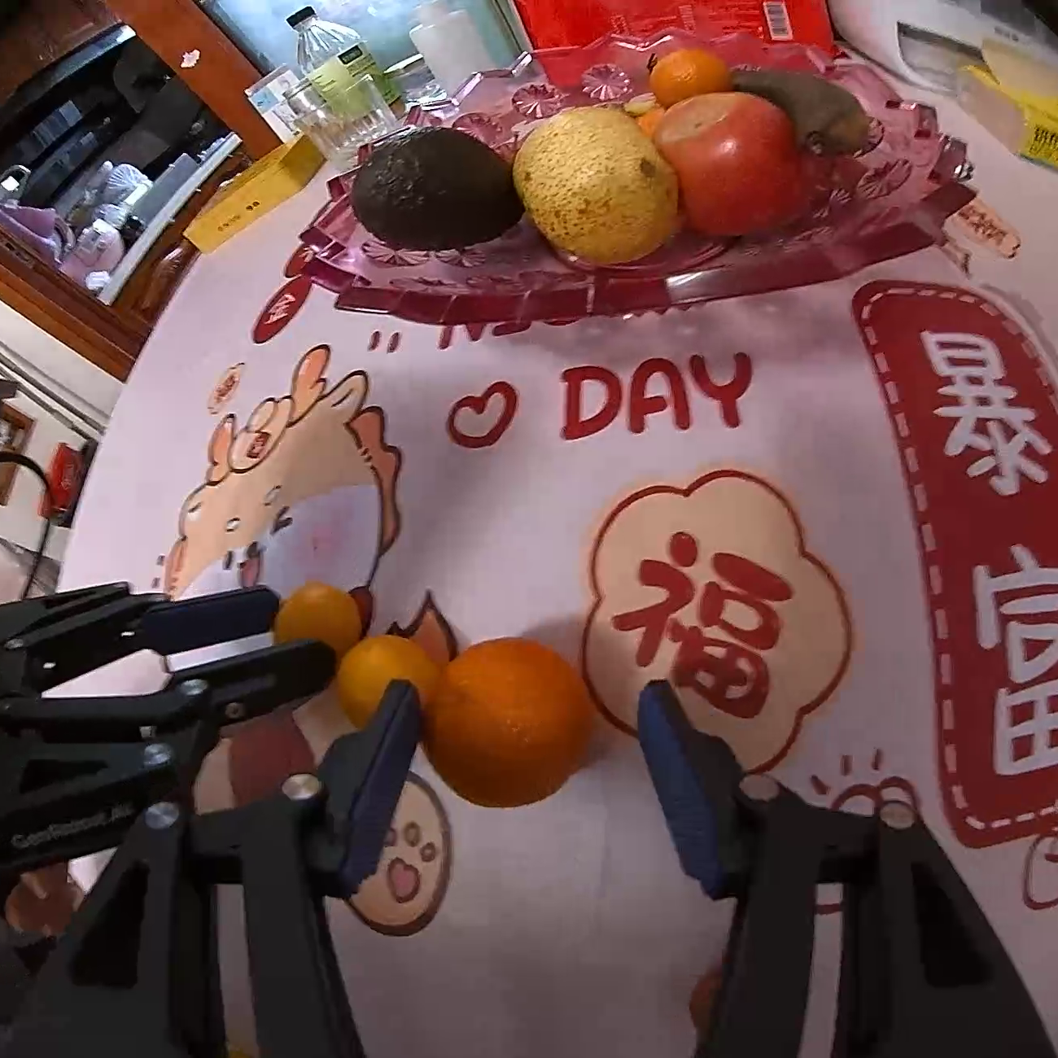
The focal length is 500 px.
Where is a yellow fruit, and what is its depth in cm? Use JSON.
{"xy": [379, 659], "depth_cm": 13.8}
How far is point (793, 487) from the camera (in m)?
0.137
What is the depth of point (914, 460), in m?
0.123
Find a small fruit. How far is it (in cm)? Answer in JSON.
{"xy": [510, 714], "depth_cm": 10.6}
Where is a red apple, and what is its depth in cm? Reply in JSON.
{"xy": [727, 200], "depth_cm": 13.5}
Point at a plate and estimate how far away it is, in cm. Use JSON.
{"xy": [881, 203], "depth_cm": 10.4}
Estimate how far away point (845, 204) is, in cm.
12.7
